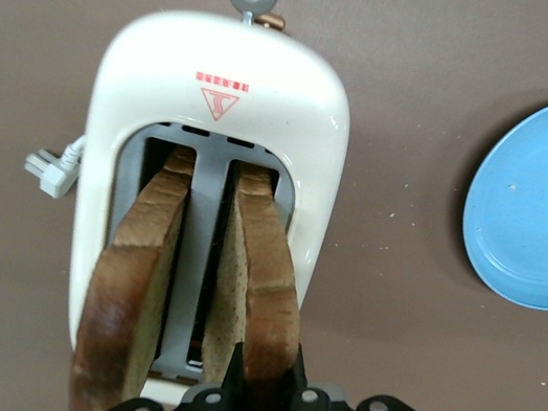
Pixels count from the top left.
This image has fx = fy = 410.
Seen from the camera, the surface at (363, 137) lies at a depth of 0.350m.
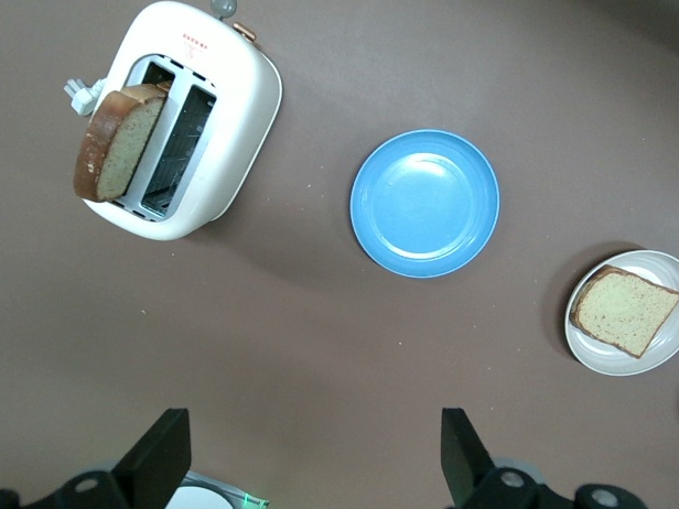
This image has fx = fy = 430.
Seen from the camera, the surface at (362, 303) lies at a depth of 0.626m.
